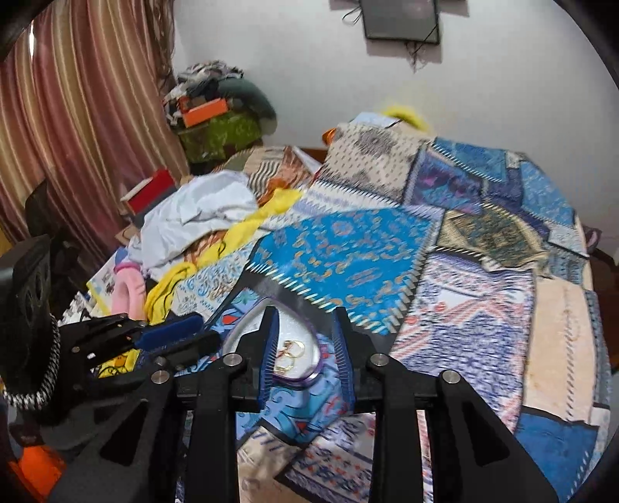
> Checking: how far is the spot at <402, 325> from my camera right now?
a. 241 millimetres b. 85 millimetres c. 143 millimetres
a
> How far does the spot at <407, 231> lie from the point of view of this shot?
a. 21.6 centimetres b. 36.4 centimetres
b
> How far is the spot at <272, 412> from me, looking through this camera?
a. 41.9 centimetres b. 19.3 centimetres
b
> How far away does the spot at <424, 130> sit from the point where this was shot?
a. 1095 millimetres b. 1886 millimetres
a
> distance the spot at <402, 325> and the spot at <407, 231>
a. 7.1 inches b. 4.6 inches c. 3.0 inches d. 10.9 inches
a
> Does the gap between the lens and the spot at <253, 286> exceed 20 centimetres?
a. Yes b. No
a
